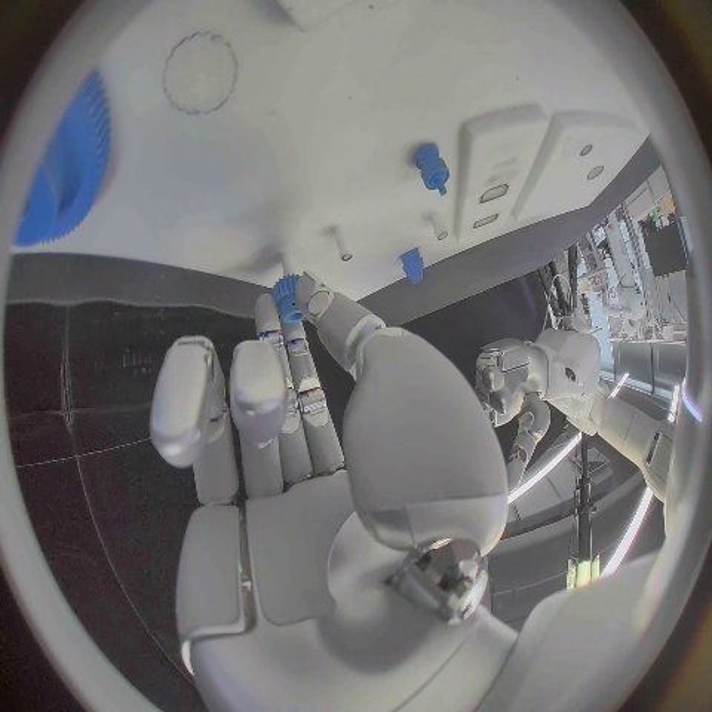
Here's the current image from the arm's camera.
Operator: the point at <313, 177> further from lens than the point at <377, 297>
Robot: no
Operator: I'd like to know the distance between the point at <377, 297> and the point at <313, 177>. Round it.
Robot: around 23 centimeters
Operator: How far off is the point at <303, 195> from whoever took this picture? Round it.
Robot: around 9 centimeters
Operator: I want the one farther from the camera, the point at <254, 174> or the point at <261, 276>.
Robot: the point at <261, 276>
Operator: How far is the point at <236, 214> from me, looking through this camera? Round it.
Robot: around 8 centimeters
Operator: Range to the point at <181, 244>? Round it.
Robot: around 8 centimeters
Operator: The point at <254, 174> is how far from the point at <303, 195>? Round it.
Robot: around 3 centimeters
Operator: Tell me the distance between the point at <181, 244> and the point at <236, 214>. Round it.
Robot: around 3 centimeters
